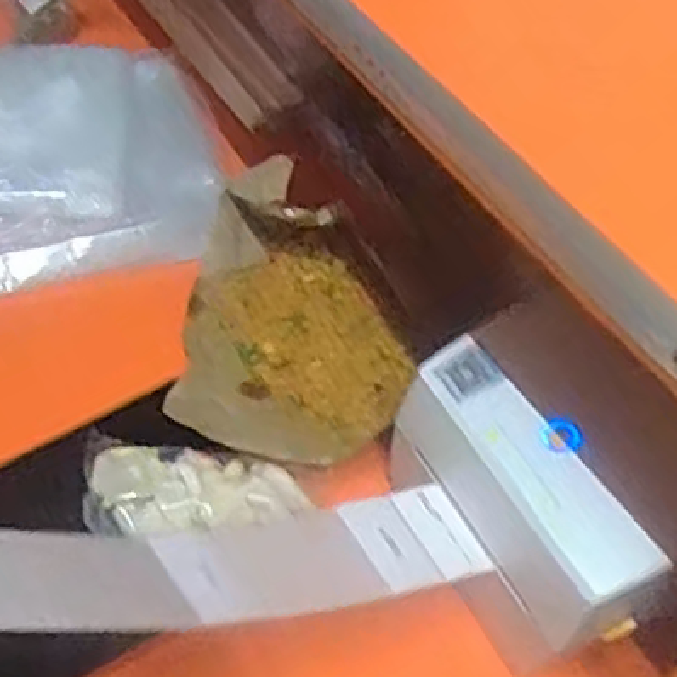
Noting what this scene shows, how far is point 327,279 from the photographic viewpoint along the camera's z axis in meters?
0.76

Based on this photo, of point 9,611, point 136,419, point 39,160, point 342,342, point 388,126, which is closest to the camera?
point 9,611

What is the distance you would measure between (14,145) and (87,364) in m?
0.23

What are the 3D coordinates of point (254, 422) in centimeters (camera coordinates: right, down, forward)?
(-6.4, 6.3, 71.6)

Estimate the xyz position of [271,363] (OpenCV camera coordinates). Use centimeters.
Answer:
(-5.3, 1.9, 74.1)

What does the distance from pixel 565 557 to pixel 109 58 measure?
2.186 feet

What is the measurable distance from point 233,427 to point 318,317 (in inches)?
4.39

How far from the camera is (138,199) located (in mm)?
809

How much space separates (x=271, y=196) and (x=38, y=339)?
0.32m

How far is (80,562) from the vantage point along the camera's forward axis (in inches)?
16.12

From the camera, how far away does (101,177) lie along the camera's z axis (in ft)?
2.66

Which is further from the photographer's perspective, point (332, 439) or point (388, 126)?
point (388, 126)

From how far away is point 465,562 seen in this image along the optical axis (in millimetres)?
572

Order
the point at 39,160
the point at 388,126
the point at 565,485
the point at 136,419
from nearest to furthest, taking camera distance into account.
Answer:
1. the point at 565,485
2. the point at 136,419
3. the point at 39,160
4. the point at 388,126

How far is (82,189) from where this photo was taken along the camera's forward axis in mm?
801

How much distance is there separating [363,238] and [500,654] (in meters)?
0.33

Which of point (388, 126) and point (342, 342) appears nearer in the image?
point (342, 342)

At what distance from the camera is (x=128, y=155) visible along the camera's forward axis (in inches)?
32.89

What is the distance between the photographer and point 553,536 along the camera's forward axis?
21.05 inches

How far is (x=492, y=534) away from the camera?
1.887ft

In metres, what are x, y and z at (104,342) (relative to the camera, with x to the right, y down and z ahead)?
(-0.232, 0.004, 0.920)

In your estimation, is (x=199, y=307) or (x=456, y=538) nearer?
(x=456, y=538)

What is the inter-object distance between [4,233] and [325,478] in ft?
1.11
